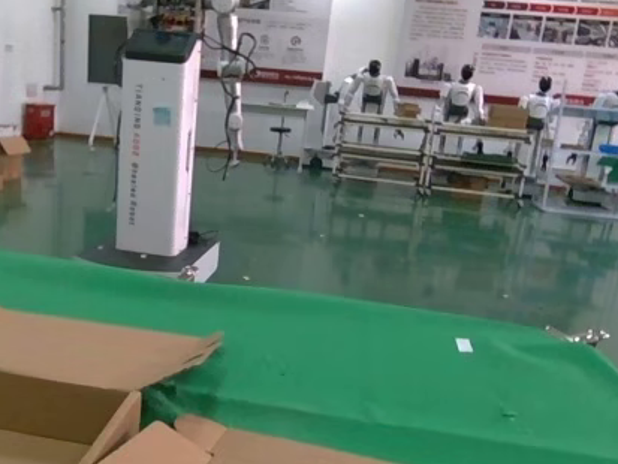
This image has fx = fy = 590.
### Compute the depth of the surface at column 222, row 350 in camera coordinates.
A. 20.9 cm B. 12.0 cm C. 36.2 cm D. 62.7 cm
D.

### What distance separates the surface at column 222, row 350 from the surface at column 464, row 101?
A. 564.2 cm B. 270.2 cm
A.

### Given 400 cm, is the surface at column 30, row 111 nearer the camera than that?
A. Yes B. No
B.

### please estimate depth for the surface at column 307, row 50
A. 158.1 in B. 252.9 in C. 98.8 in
B.

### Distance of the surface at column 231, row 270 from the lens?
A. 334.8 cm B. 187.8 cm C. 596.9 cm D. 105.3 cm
A.

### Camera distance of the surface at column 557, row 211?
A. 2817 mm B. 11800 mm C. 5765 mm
C.

